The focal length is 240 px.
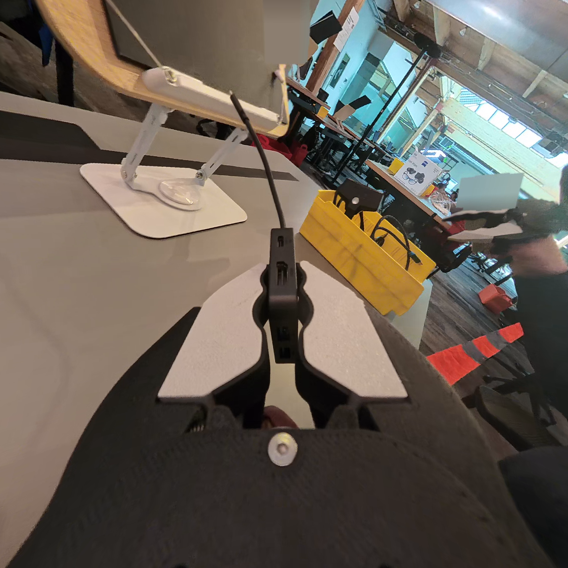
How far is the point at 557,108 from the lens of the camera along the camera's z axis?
14.582 ft

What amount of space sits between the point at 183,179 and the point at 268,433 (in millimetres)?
487

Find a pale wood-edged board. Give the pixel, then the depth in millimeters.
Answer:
(83, 46), 187 millimeters

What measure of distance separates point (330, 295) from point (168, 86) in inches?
10.50

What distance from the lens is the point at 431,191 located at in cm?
217.0

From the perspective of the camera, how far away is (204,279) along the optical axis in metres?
0.320

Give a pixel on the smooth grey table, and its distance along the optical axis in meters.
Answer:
(61, 276), 0.232 meters

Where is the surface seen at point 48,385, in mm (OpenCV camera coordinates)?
(-175, 75, 177)

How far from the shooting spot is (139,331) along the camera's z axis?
235mm

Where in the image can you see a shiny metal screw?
(282, 449)

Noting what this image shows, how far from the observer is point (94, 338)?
0.212 meters

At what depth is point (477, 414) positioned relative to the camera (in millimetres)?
1640

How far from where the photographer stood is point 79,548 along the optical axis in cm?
3.8

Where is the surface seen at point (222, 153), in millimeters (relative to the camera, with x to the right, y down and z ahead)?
(-109, -230, 421)

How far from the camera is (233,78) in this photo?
1.008ft

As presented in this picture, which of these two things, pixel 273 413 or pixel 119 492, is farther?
pixel 273 413

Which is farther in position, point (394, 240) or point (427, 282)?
point (427, 282)

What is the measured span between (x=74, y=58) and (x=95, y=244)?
16.6 centimetres

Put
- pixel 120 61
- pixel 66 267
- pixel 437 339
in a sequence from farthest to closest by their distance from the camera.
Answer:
pixel 437 339, pixel 66 267, pixel 120 61

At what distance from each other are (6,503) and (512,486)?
16.62 inches

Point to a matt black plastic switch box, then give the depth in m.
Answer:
[282, 295], 0.104 m
